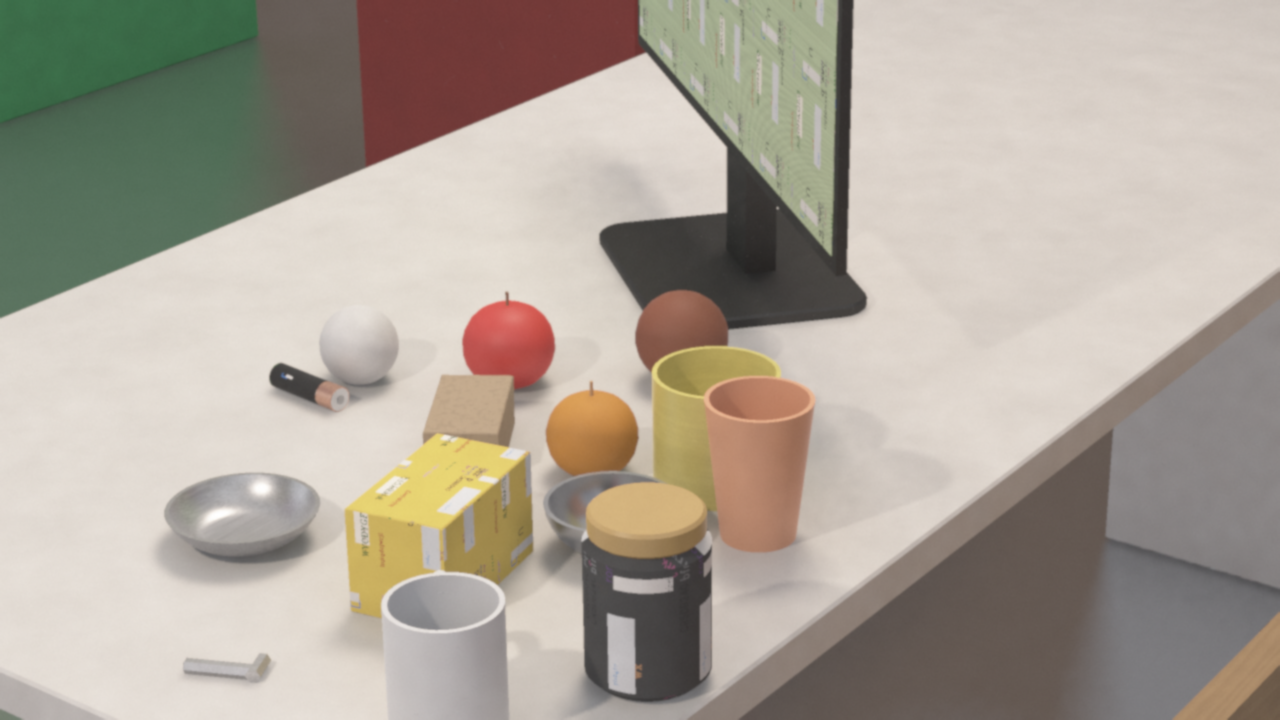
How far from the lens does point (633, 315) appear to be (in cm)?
191.6

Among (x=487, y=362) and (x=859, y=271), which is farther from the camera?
(x=859, y=271)

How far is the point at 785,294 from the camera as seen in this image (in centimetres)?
192.5

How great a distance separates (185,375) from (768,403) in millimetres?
474

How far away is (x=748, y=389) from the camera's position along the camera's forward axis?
1.581 m

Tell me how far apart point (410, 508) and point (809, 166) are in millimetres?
419

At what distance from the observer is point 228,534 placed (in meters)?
1.588

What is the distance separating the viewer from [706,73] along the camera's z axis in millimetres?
1975

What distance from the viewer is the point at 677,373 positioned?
65.26 inches

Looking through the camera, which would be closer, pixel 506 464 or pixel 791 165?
pixel 506 464

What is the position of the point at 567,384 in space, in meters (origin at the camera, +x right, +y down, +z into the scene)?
(-0.052, 0.017, 1.801)

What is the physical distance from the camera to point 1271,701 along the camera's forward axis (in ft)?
3.874

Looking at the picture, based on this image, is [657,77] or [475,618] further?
[657,77]

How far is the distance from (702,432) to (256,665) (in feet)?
1.086

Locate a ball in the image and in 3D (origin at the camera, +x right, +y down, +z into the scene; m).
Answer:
[359,344], at (-0.197, -0.011, 1.771)

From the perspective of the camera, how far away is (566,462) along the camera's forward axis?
1.641 meters

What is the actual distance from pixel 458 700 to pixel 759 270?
69.7 cm

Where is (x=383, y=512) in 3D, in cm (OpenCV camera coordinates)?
(-14.9, 8.9, 147.0)
